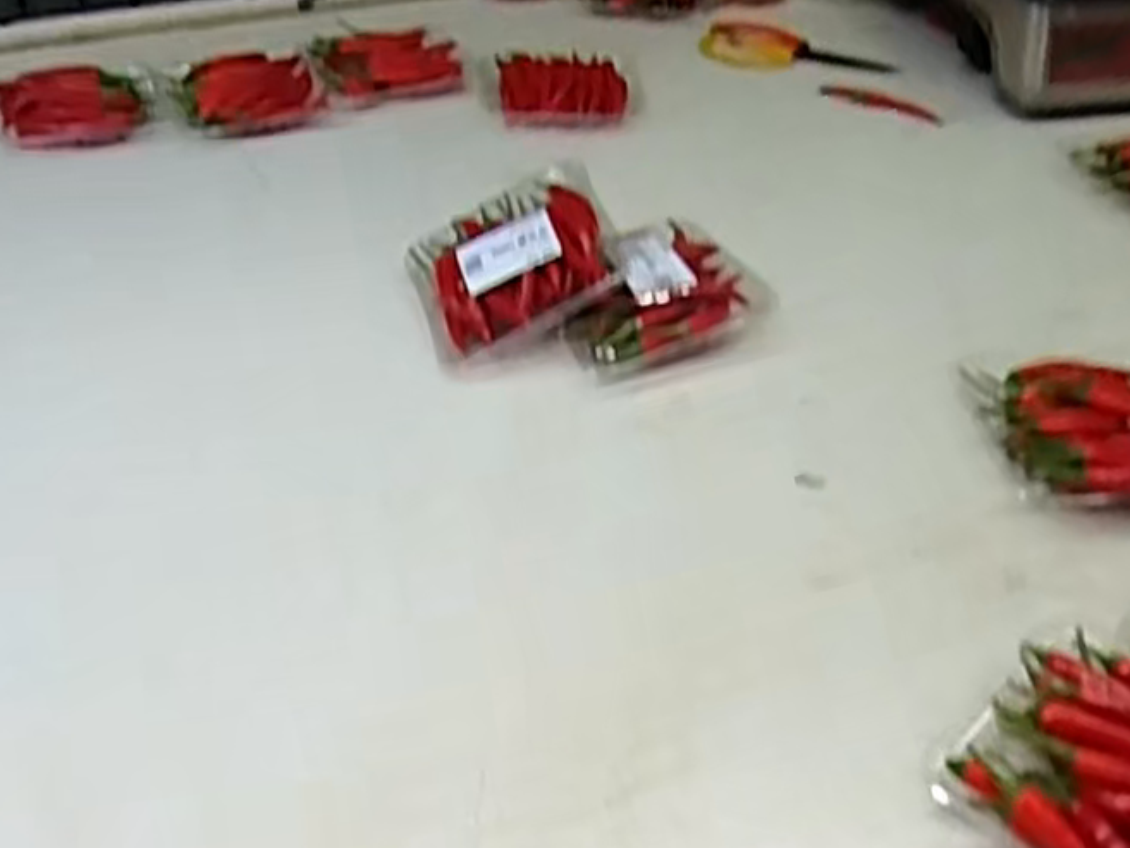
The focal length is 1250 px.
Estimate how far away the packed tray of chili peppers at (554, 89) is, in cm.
101.9
